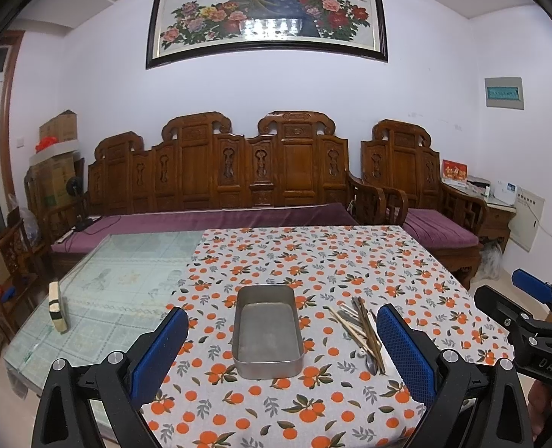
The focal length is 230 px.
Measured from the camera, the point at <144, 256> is 74cm away.
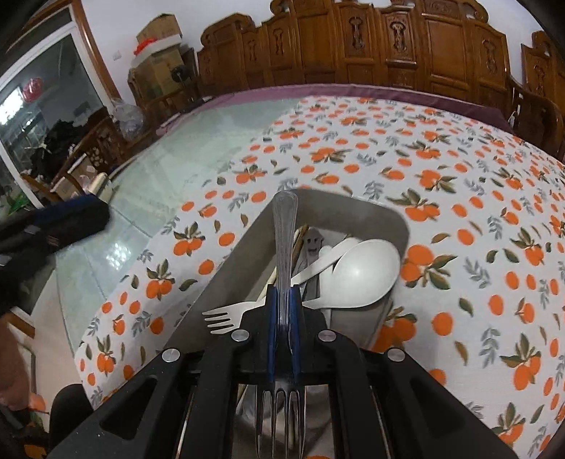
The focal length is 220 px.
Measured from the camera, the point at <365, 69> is 86cm away.
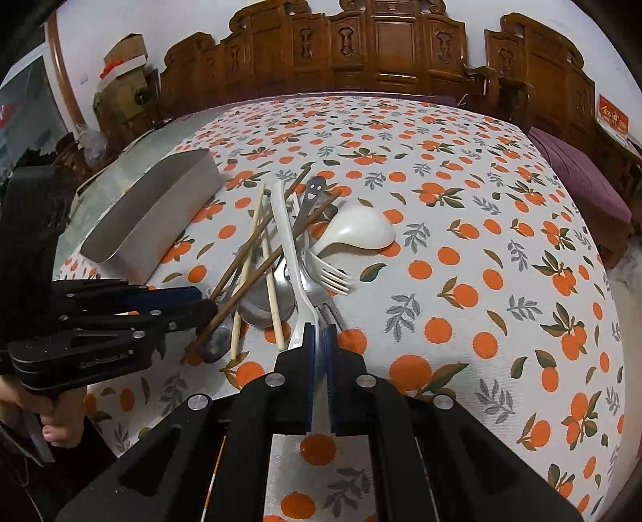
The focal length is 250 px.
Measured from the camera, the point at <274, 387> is 7cm away.
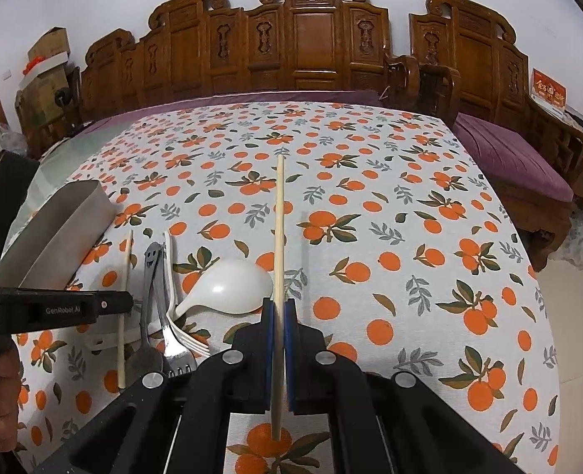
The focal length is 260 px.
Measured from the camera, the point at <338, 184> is 30cm away.
